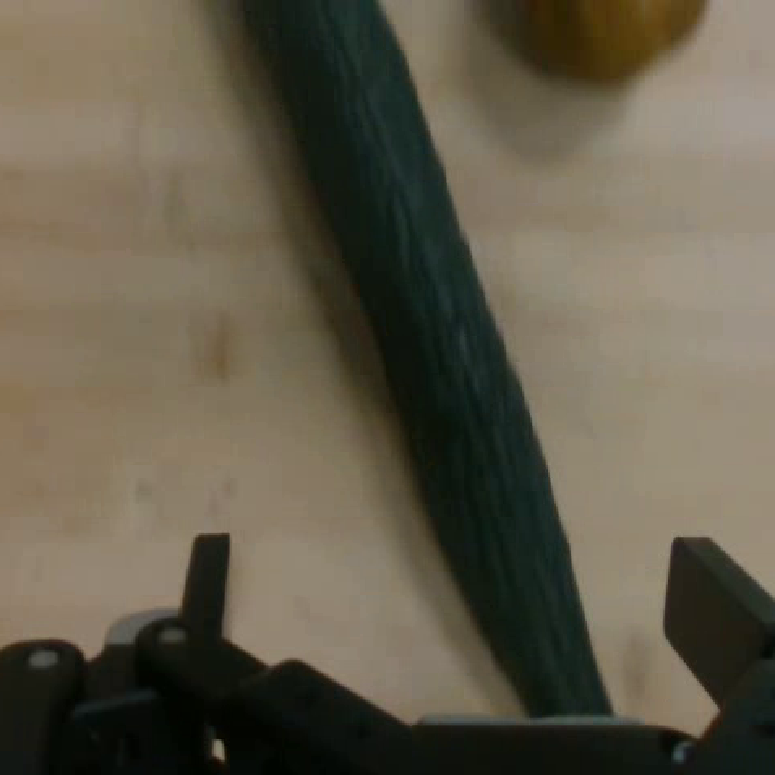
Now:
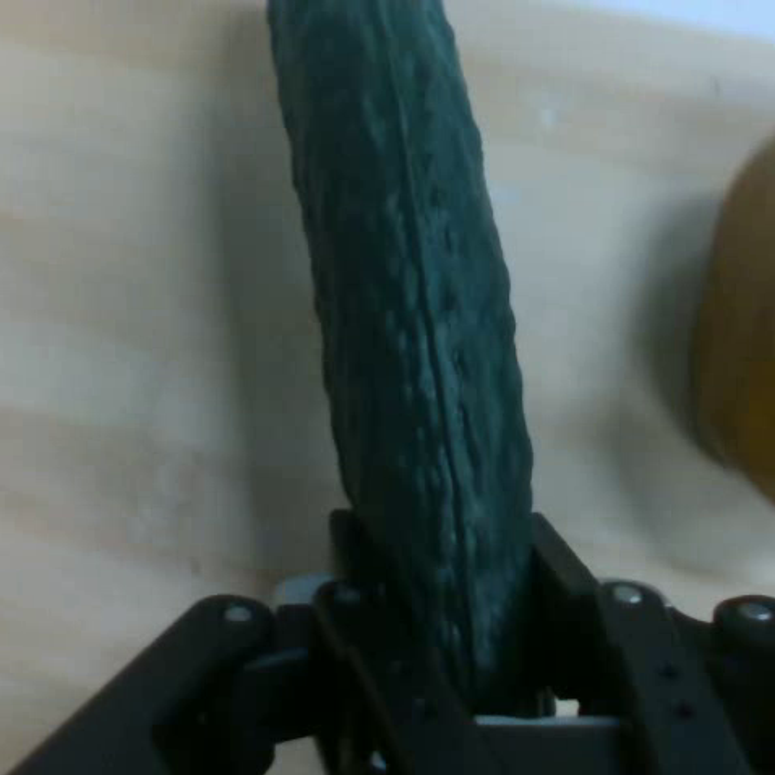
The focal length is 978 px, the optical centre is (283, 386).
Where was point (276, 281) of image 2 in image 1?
[206, 29]
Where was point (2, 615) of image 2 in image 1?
[68, 308]
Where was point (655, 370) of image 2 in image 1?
[495, 27]
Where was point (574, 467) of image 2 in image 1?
[448, 112]
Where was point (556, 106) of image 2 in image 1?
out of view
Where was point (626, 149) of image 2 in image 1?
out of view
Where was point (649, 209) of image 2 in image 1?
out of view
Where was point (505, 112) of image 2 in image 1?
out of view
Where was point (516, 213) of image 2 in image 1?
out of view
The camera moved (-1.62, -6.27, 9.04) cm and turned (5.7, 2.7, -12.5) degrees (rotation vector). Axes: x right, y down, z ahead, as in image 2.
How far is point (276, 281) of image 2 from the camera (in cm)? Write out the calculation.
Same point in image 1: (206, 29)
Lens distortion: small
With the camera's turn undone = (206, 29) rotated by (-5.7, -2.7, 12.5) degrees = (230, 121)
Parallax in y = 121 - 281 = -160 px
Pixels from centre = 121 - 386 = -265 px
Depth = (focal length * move down - pixels from centre * move ahead) / parallax = (978 * (-6.27) - (-265) * 9.04) / (-160) = (-6132.06 - (-2395.6)) / (-160) = -3736.46 / (-160) = 23.4 cm
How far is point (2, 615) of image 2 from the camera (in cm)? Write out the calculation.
Same point in image 1: (68, 308)
Lens distortion: small
With the camera's turn undone = (68, 308) rotated by (-5.7, -2.7, 12.5) degrees = (32, 354)
Parallax in y = 354 - 615 = -261 px
Pixels from centre = 354 - 386 = -32 px
Depth = (focal length * move down - pixels from centre * move ahead) / parallax = (978 * (-6.27) - (-32) * 9.04) / (-261) = (-6132.06 - (-289.28)) / (-261) = -5842.78 / (-261) = 22.4 cm
